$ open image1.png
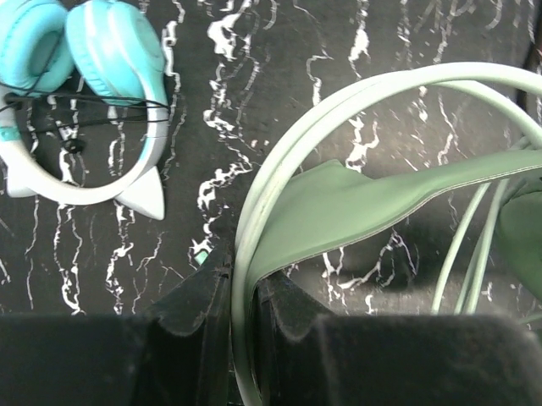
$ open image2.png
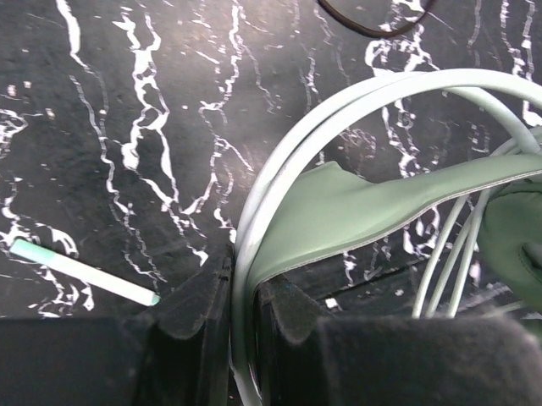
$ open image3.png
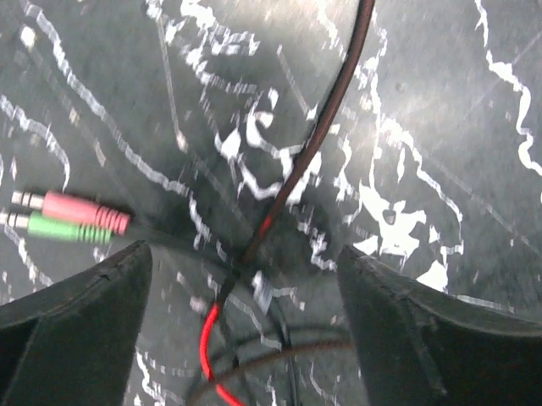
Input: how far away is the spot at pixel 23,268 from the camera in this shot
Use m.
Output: 0.161 meters
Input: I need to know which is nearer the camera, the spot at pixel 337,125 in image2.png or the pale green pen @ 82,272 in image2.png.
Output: the spot at pixel 337,125 in image2.png
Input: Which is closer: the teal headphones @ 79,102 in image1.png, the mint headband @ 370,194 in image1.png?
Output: the mint headband
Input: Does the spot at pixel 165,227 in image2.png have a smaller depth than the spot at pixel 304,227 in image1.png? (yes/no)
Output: no
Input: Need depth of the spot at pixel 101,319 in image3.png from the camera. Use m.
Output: 0.095 meters
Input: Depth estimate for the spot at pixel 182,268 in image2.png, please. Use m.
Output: 0.319 meters
